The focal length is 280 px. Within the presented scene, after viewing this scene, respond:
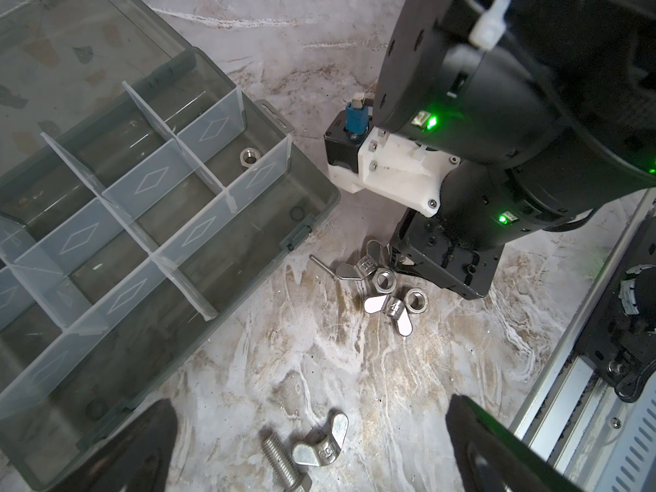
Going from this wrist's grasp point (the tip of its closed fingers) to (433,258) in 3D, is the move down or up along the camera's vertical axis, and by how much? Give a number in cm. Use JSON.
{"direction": "up", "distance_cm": 4.7}

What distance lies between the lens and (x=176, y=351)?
0.792 ft

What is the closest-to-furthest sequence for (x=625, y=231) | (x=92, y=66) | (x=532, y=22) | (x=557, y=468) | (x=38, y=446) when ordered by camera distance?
(x=532, y=22), (x=38, y=446), (x=557, y=468), (x=92, y=66), (x=625, y=231)

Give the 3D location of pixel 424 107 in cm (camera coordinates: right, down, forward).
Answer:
(3.3, -4.4, 9.8)

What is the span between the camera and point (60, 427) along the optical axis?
21.3 centimetres

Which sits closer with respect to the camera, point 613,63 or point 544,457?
point 613,63

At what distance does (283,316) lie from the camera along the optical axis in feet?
0.868

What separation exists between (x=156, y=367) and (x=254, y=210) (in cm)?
16.2

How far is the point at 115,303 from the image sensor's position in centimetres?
20.3

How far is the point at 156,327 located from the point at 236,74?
0.884 feet

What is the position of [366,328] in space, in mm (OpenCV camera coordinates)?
(37, 77, 275)

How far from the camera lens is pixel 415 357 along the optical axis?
27.6 centimetres

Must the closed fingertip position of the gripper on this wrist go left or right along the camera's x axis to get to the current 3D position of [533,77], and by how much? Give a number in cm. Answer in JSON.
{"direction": "right", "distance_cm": 6.8}

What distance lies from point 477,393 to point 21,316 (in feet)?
1.393

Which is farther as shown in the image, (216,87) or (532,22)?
(216,87)

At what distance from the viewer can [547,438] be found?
278mm

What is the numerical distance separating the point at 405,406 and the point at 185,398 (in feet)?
0.663

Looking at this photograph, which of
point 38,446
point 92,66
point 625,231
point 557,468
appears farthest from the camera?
point 625,231

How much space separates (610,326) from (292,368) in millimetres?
340

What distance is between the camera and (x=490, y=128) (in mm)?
102

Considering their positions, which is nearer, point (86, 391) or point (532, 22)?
point (532, 22)

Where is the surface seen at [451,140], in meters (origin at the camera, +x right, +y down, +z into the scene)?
(0.046, -0.037, 0.109)

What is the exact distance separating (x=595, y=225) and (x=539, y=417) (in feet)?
0.733

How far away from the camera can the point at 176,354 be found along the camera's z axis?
241mm

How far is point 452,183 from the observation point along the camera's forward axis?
0.183 m

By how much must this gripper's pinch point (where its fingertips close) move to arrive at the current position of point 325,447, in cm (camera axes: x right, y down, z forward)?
(0.3, 10.5, 13.8)

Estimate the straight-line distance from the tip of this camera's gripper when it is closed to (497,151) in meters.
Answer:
0.114
